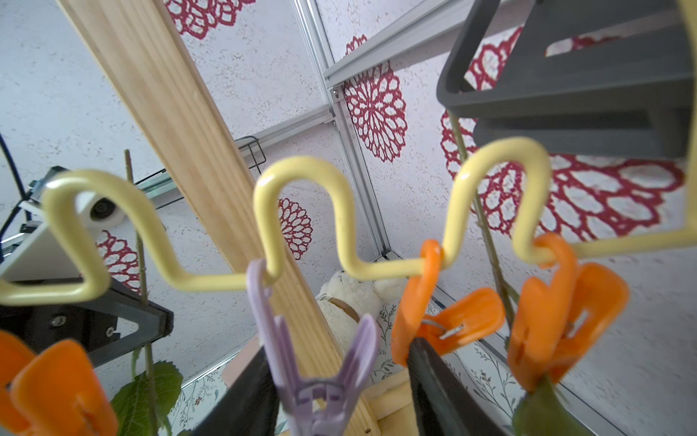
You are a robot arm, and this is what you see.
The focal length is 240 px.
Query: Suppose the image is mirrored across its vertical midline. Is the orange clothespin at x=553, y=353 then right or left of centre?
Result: left
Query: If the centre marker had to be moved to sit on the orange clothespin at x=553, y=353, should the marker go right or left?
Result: right
